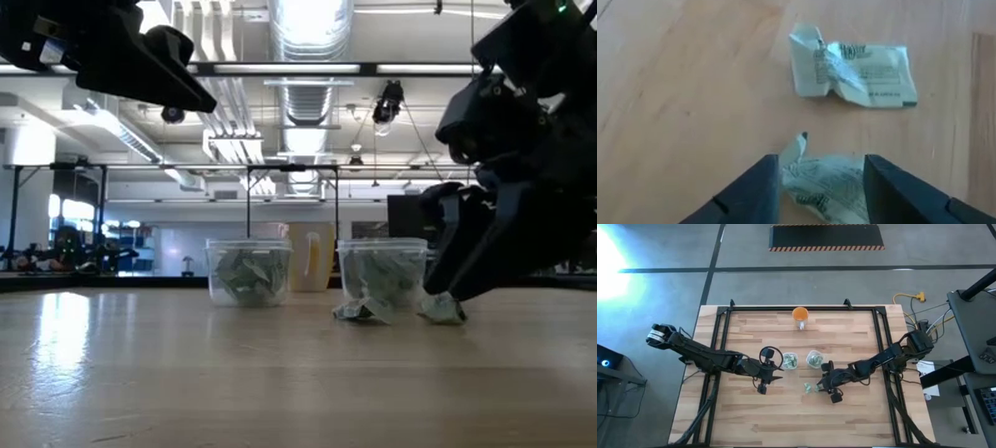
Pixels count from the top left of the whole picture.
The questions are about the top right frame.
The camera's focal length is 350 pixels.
line length the sachet seen at [828, 194] to the spot at pixel [894, 183] = 3.8 cm
closer to viewer the sachet seen at [828, 194] vs the spot at pixel [896, 48] = the sachet seen at [828, 194]
camera depth of the spot at pixel [747, 115] = 13.8 cm
distance camera to the spot at pixel [672, 183] = 12.4 cm
depth at the spot at pixel [816, 133] = 13.6 cm
farther item, the spot at pixel [986, 216] vs the spot at pixel [652, 196] = the spot at pixel [652, 196]
viewer distance to the spot at pixel [894, 183] = 8.4 cm
